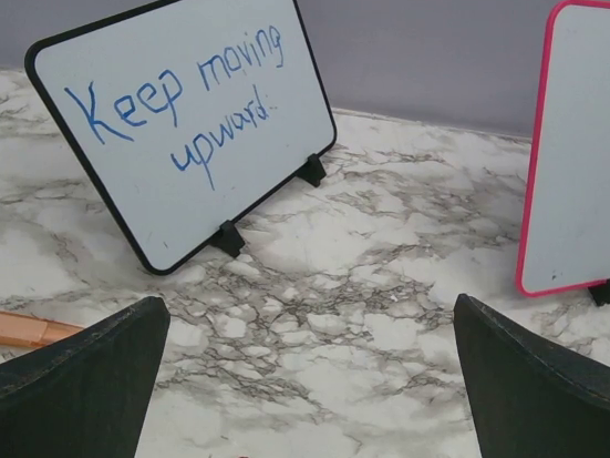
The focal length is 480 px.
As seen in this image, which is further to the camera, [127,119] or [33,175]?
[33,175]

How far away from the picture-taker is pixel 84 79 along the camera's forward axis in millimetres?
384

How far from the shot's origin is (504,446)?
0.336 ft

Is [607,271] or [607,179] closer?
[607,179]

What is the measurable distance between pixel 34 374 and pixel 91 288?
1.295 ft

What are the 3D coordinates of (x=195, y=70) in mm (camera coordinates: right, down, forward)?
(-101, -146, 454)

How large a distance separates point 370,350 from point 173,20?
35.3cm

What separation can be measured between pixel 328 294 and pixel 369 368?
8.7cm

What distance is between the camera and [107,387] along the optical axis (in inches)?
4.25

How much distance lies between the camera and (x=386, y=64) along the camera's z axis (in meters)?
0.661

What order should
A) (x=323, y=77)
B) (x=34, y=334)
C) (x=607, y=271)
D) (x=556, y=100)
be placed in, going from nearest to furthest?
(x=34, y=334)
(x=556, y=100)
(x=607, y=271)
(x=323, y=77)

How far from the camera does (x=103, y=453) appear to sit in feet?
0.347

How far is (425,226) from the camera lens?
0.582 meters

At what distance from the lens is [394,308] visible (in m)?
0.498

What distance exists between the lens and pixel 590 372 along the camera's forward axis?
0.275 ft

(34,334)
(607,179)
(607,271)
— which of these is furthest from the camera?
(607,271)

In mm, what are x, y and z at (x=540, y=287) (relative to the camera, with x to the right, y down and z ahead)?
(260, 65, 511)

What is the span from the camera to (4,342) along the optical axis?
39.8cm

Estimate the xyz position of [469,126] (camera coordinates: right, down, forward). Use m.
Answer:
(0.259, -0.159, 0.743)

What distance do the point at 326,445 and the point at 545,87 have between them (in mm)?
384

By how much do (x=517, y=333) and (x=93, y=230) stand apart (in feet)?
1.520
